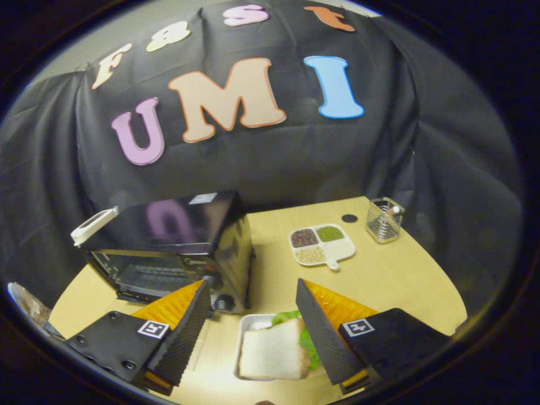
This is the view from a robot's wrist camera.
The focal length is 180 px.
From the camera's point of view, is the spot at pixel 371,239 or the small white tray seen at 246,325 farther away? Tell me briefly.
The spot at pixel 371,239 is the more distant one.

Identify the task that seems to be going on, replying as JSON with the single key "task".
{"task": "preparing a sandwich"}

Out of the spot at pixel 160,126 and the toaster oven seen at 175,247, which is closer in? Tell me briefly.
Should be the toaster oven seen at 175,247.

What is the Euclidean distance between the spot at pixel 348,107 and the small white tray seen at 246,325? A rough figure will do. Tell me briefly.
It's about 29 inches.

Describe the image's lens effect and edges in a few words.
Fisheye distortion with dark, vignetted edges

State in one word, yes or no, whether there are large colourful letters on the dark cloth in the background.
Yes

